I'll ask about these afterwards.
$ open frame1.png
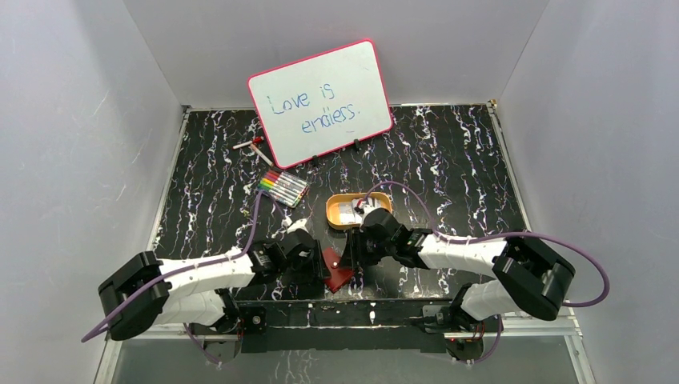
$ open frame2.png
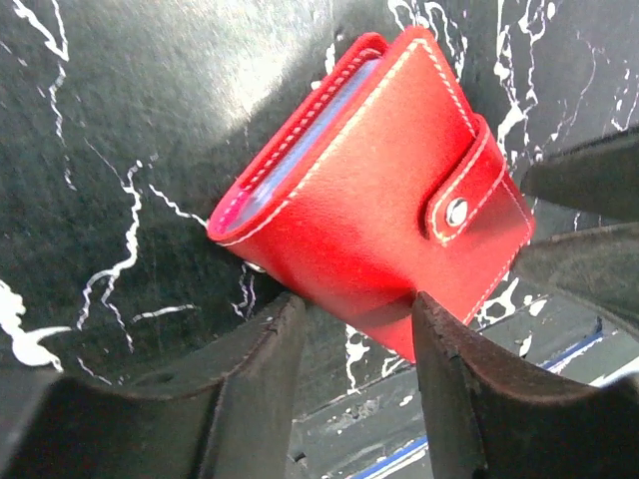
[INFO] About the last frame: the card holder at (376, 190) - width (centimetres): 7.3
